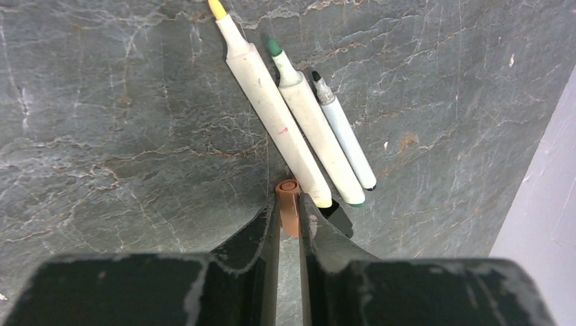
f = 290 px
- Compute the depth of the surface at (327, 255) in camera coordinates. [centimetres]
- 7.5 centimetres
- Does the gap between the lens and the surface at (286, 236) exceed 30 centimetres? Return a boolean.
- False
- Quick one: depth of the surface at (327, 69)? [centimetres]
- 14.0 centimetres
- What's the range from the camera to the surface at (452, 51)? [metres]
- 0.186 metres
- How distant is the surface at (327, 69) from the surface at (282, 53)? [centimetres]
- 3.1 centimetres
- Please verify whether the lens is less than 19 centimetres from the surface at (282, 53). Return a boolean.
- True
